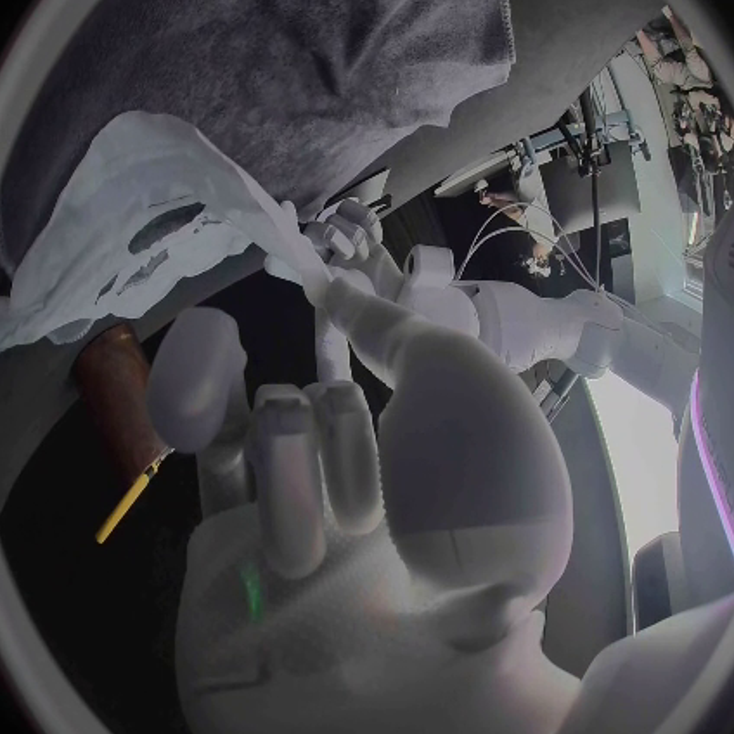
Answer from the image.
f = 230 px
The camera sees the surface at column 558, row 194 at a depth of 77.8 centimetres.
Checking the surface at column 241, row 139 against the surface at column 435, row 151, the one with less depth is the surface at column 241, row 139.
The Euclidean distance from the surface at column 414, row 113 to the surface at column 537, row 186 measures 122.1 centimetres.
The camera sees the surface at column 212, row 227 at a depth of 16.0 centimetres.
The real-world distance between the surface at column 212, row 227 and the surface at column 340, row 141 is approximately 12.4 centimetres.
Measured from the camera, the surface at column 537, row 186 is 85.8 centimetres away.
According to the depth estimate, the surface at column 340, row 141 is 16.2 centimetres from the camera.
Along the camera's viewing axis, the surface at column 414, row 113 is 15.8 centimetres out.
